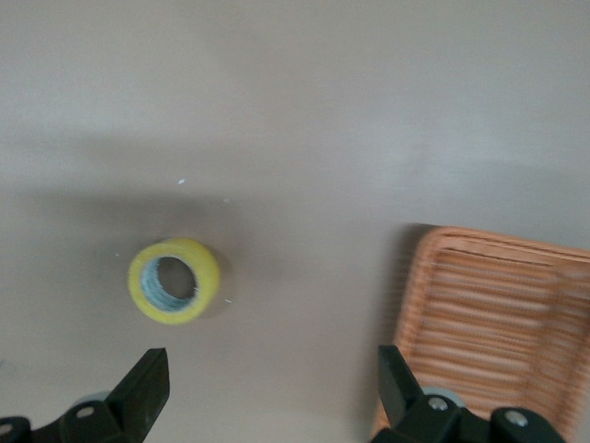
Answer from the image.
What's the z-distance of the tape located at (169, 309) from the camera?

Approx. 19.0 inches.

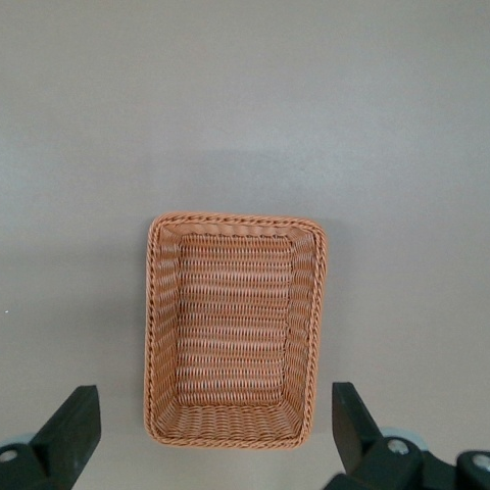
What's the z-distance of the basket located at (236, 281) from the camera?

Approx. 23.3 inches.

